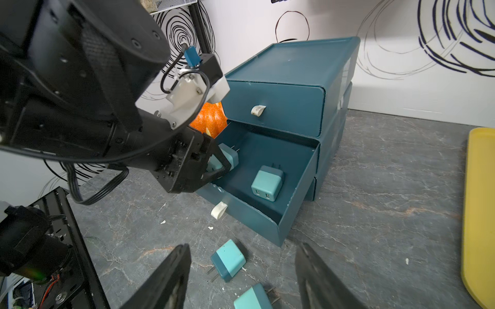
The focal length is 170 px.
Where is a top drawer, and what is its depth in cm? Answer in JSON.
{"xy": [293, 113], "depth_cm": 25.2}
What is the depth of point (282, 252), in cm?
29.5
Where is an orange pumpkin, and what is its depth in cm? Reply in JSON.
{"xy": [210, 121], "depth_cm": 47.7}
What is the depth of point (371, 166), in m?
0.381
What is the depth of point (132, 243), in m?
0.365
